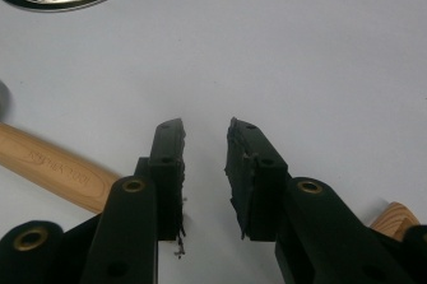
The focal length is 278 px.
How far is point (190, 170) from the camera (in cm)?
16.3
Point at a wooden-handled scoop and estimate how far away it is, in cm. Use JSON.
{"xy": [28, 163], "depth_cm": 14.7}
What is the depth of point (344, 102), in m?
0.18
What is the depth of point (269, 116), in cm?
18.0
